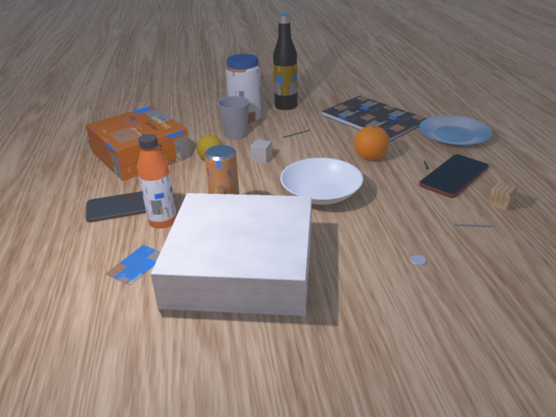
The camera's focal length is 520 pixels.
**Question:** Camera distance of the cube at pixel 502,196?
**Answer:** 92.5cm

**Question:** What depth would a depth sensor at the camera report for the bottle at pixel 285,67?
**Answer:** 127.6cm

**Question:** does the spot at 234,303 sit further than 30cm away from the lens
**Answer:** yep

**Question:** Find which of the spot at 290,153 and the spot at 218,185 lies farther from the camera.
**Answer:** the spot at 290,153

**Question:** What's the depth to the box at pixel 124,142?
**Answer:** 105.1cm

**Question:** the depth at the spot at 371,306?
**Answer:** 74.3cm

